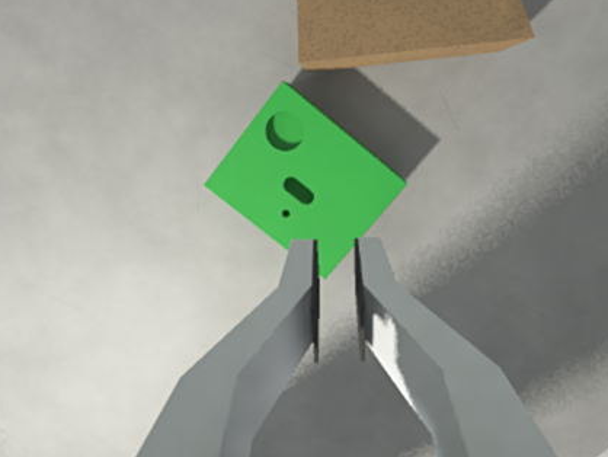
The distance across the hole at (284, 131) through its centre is 2.3 cm.
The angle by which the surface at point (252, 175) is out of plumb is 90°.
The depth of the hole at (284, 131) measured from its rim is 0.6 cm.
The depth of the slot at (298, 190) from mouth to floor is 1.0 cm.
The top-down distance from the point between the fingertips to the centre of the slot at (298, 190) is 2.6 cm.
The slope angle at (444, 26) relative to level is 39°.
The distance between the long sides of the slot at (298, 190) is 1.0 cm.
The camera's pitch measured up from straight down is 16°.
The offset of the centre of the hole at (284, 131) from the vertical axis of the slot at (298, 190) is 3.5 cm.
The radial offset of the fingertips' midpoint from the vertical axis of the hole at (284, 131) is 4.7 cm.
